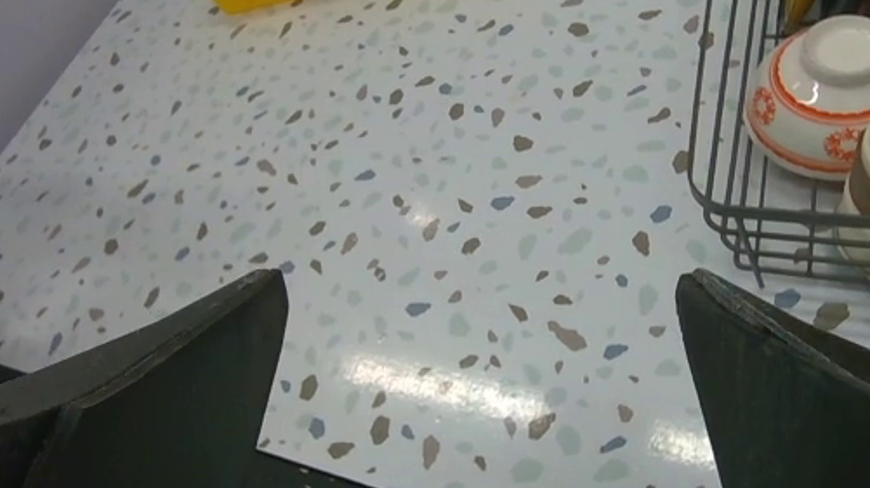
Input: nearest to the jaws — the rack at x=773, y=216 or the red-patterned white bowl at x=839, y=72?
Output: Considering the rack at x=773, y=216 and the red-patterned white bowl at x=839, y=72, the one nearest the gripper tips turns out to be the rack.
